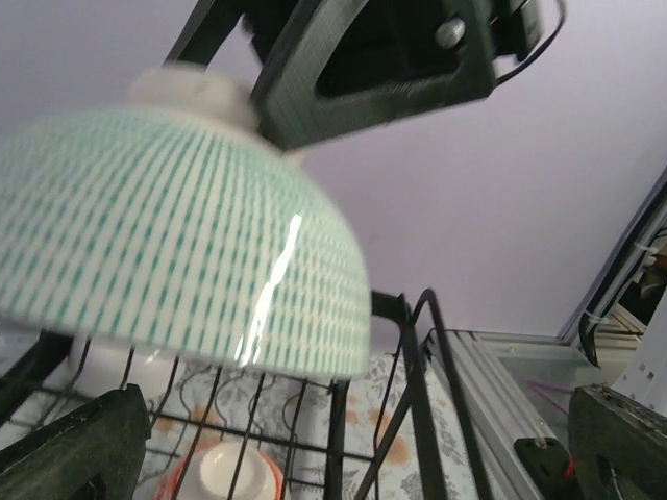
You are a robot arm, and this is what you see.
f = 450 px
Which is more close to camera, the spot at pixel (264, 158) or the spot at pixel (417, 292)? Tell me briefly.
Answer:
I'd say the spot at pixel (264, 158).
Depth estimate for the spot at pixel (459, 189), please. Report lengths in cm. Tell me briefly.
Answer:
60.5 cm from the camera.
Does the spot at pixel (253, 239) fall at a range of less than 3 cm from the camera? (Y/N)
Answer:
N
